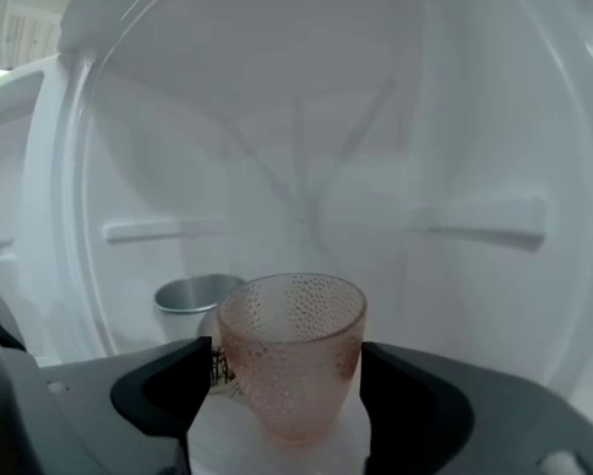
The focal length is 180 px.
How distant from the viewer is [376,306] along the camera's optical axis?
18.7 cm

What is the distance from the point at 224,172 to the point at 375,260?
21.5 cm

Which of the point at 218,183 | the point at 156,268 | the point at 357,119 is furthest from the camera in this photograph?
the point at 218,183

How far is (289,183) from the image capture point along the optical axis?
20.7cm

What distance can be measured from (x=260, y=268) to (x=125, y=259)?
0.487 feet

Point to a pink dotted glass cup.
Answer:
[293,344]

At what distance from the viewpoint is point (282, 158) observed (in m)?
0.207

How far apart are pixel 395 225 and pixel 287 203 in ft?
0.385

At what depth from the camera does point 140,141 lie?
131 mm

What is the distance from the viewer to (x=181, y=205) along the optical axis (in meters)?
0.179

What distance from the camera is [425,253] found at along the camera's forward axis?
0.165 metres

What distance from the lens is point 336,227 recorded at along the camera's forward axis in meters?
0.195

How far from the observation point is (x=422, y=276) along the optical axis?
168 millimetres

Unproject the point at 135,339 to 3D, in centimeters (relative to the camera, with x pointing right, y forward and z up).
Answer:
(-14.7, 12.0, -9.1)

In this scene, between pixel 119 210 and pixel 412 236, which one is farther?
pixel 412 236

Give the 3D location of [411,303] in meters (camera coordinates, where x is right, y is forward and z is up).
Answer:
(0.124, 0.174, -0.069)

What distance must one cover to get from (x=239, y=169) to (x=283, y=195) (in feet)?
0.233

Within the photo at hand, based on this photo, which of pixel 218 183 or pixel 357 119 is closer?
pixel 357 119
